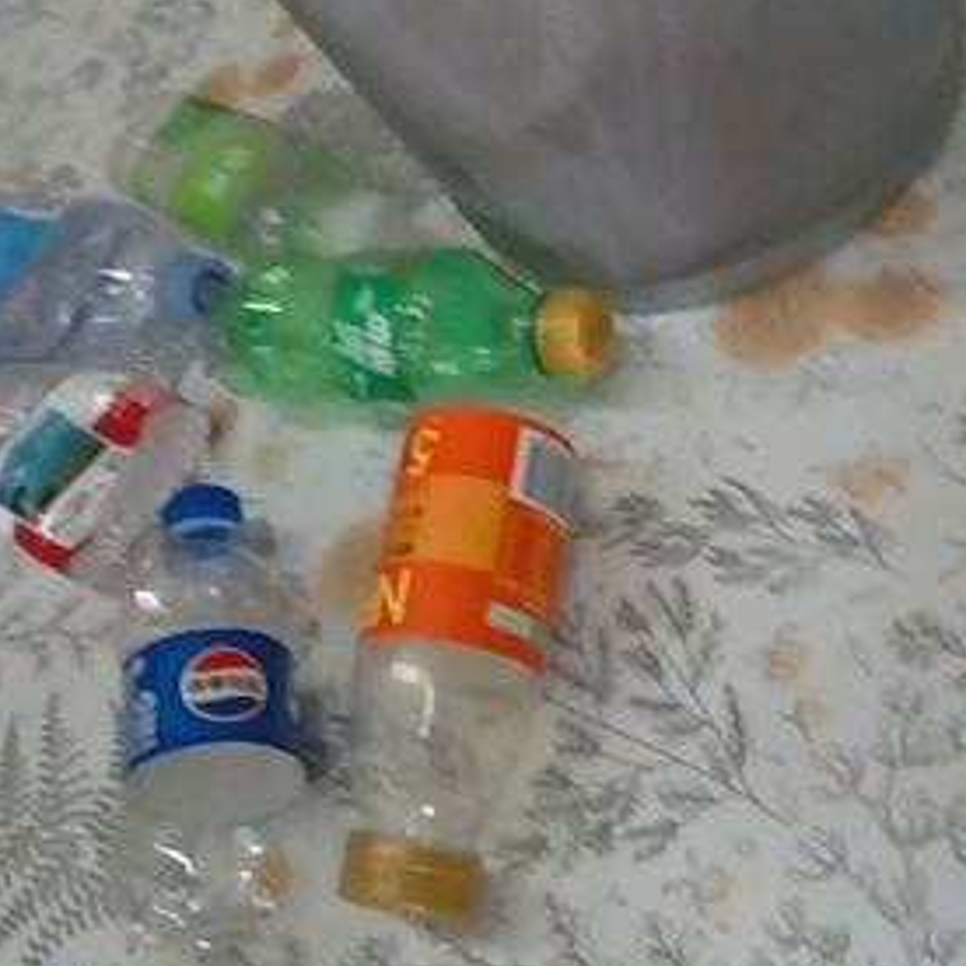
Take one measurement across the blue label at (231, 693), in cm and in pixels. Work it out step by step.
True size: about 5.1 cm
Opposite edges: (127, 704), (291, 688)
Size in pixels = sqrt((291 - 127)^2 + (704 - 688)^2) = 165 px
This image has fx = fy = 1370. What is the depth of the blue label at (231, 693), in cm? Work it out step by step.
Distance from the camera = focal length * true size / size in pixels = 1370 * 5.1 / 165 = 42.3 cm
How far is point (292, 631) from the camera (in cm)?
46.8
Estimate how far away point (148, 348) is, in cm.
62.9
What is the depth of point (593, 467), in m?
0.48
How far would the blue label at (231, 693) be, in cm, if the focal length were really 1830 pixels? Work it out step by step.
Distance from the camera = focal length * true size / size in pixels = 1830 * 5.1 / 165 = 56.6 cm
